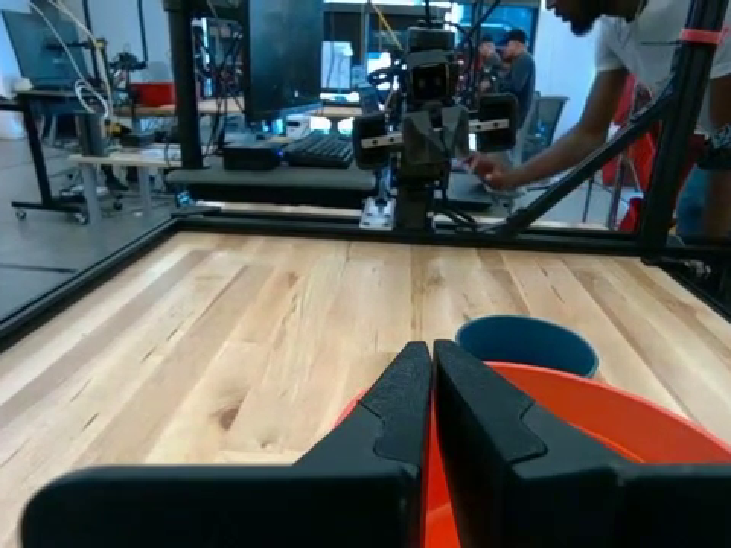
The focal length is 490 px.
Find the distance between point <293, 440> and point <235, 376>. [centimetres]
~9.7 cm

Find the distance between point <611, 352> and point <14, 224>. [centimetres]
~442.0 cm

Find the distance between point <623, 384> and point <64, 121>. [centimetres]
~439.5 cm

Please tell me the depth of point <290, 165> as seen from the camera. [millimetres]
That's 1250 mm.

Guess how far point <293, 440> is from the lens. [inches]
Depth: 13.7 in.

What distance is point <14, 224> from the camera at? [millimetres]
Close to 3799 mm.

